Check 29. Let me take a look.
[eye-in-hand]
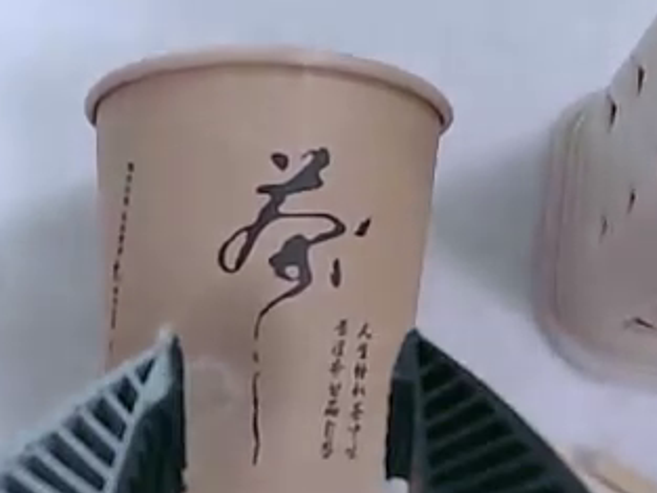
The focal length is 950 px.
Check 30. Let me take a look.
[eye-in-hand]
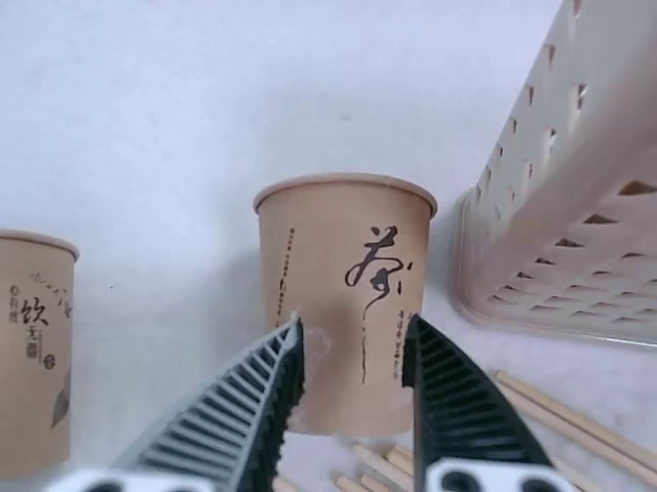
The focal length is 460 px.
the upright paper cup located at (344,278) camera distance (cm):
13.8
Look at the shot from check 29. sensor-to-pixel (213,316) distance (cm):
15.5
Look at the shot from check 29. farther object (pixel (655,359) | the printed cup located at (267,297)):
pixel (655,359)
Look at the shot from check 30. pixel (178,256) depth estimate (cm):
23.1
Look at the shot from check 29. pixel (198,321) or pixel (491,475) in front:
pixel (491,475)
